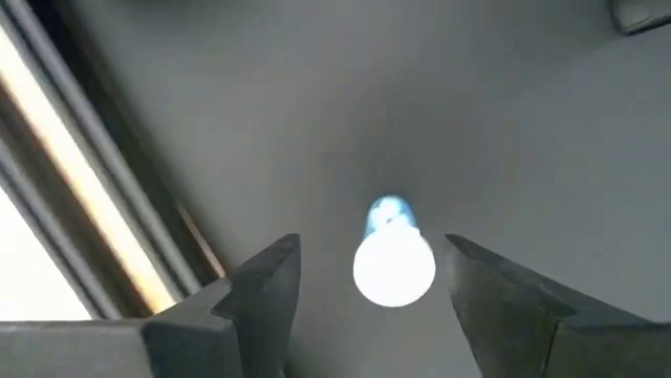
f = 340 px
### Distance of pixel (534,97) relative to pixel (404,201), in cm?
7.7cm

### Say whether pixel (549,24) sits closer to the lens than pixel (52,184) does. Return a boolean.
true

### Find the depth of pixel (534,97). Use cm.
15.6cm

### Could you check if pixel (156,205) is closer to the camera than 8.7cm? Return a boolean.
false

